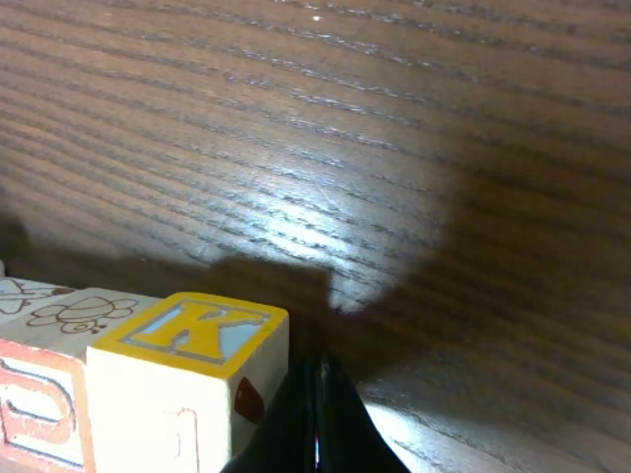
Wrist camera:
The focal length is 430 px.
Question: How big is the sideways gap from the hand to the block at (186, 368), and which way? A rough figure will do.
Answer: 0.02 meters left.

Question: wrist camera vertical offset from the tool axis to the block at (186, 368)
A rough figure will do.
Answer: 0.02 meters up.

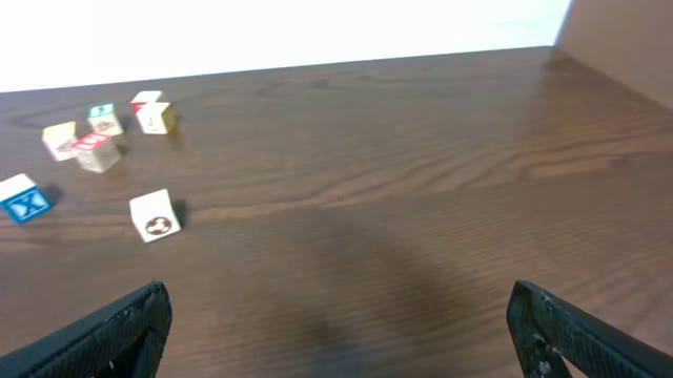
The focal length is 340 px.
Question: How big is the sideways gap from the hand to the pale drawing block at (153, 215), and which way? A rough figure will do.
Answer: 0.15 meters left.

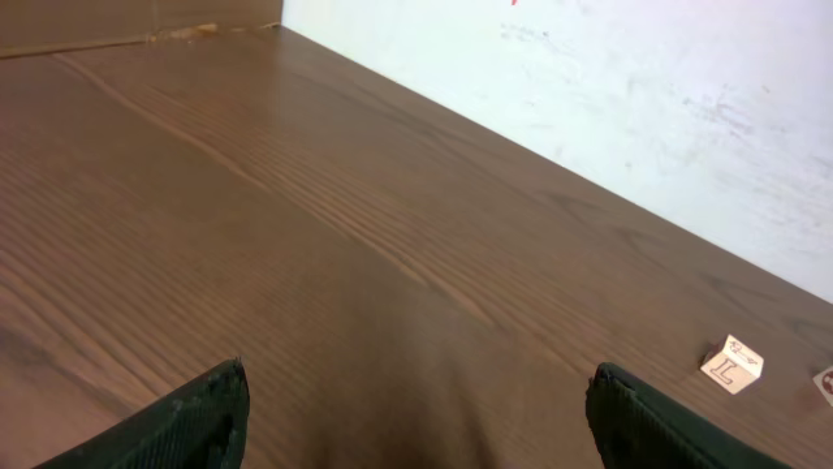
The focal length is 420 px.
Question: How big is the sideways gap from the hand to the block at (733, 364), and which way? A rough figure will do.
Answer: 0.25 meters right.

